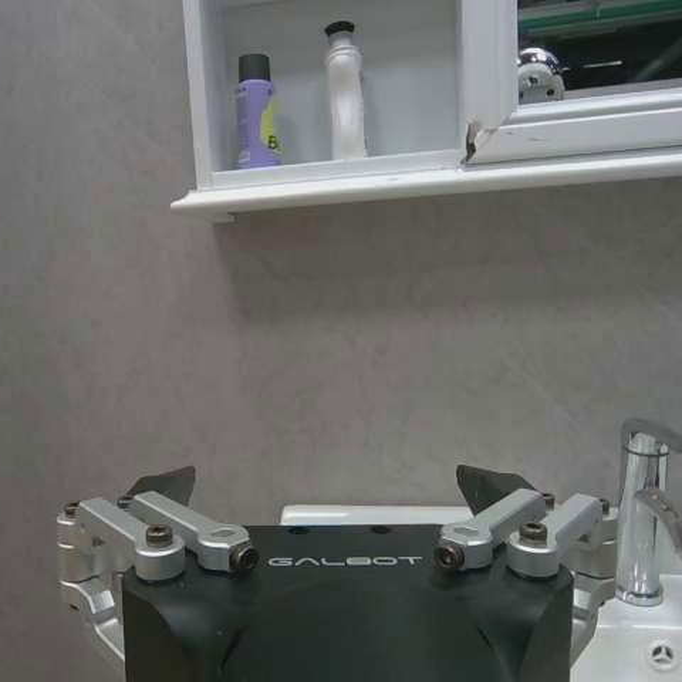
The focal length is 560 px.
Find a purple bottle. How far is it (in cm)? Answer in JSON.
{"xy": [256, 98], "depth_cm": 59.0}
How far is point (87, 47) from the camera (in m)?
0.702
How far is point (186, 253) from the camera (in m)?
0.706
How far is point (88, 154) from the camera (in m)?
0.720
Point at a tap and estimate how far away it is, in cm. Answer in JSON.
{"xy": [647, 444], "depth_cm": 54.3}
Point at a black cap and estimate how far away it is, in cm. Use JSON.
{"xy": [253, 64], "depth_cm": 58.8}
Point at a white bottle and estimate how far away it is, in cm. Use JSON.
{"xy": [344, 57], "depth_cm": 58.5}
